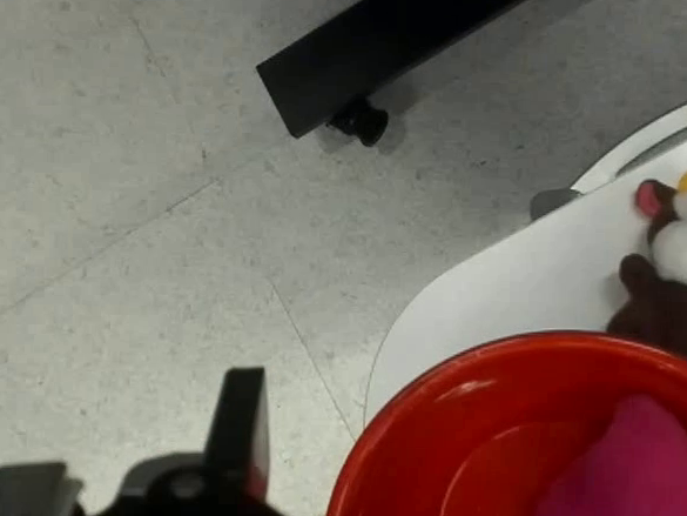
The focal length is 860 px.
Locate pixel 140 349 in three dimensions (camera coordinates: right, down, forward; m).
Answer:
(-0.207, 0.094, 0.876)

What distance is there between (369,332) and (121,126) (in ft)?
1.098

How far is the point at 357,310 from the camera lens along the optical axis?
32.29 inches

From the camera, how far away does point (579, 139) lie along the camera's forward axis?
77.4 cm

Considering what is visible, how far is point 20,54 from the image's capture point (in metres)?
0.931

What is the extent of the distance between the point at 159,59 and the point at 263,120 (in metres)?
0.131

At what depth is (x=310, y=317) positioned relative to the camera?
83.2 cm

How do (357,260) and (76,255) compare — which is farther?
(76,255)

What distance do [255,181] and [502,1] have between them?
28.9 cm

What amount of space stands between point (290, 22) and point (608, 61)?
30.3 centimetres

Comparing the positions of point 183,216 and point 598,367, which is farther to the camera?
point 183,216

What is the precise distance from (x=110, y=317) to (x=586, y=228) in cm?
64.3

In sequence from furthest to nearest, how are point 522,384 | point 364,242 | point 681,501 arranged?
point 364,242 > point 522,384 > point 681,501

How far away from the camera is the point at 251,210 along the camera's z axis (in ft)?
2.802

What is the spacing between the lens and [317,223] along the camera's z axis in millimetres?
835

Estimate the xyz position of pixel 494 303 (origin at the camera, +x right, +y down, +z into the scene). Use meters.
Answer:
(0.062, 0.019, 0.351)

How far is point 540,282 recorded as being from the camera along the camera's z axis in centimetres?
34.7

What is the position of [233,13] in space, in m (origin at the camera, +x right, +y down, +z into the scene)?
(-0.109, -0.241, 0.872)

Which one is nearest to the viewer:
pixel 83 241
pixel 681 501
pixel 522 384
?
pixel 681 501

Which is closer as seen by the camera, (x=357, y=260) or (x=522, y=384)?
(x=522, y=384)

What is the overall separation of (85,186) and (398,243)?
33.8 centimetres

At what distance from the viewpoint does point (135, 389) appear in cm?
87.5

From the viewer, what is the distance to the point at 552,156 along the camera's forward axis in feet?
2.557
